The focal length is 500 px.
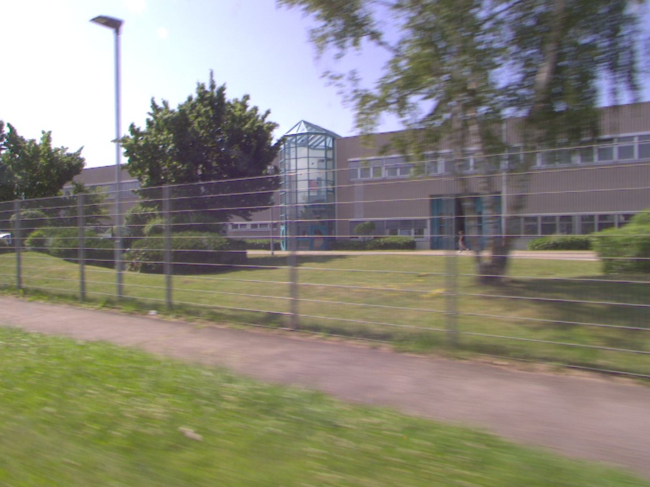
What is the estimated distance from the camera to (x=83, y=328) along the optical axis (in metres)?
7.20

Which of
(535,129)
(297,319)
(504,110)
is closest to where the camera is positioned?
(297,319)

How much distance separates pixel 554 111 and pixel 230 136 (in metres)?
17.9

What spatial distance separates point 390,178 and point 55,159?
28.0 m

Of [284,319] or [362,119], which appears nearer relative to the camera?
[284,319]

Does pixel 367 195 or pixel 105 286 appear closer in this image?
pixel 105 286

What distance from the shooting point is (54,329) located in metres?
7.20

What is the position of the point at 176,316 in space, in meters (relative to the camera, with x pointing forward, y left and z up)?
(7.91, 2.39, -1.12)

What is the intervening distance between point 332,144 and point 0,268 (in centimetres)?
3734

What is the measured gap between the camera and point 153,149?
22.1 m

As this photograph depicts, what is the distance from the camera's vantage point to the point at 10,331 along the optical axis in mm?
6312

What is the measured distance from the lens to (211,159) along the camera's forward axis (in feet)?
86.3

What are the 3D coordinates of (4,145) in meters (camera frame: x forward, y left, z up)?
(27.34, 18.41, 5.43)

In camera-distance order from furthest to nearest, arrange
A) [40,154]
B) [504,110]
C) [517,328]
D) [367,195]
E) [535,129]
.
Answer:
[367,195] → [40,154] → [504,110] → [535,129] → [517,328]

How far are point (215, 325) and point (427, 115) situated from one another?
529cm

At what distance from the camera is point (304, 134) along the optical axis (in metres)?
46.2

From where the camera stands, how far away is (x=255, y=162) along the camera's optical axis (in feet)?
83.3

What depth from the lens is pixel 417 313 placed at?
23.2 feet

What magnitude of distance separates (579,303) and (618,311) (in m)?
0.48

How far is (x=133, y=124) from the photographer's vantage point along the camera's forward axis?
884 inches

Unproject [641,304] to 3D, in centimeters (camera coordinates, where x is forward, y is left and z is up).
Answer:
(669, -393, -73)

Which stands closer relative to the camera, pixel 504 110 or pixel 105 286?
pixel 504 110

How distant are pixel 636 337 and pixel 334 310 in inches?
144
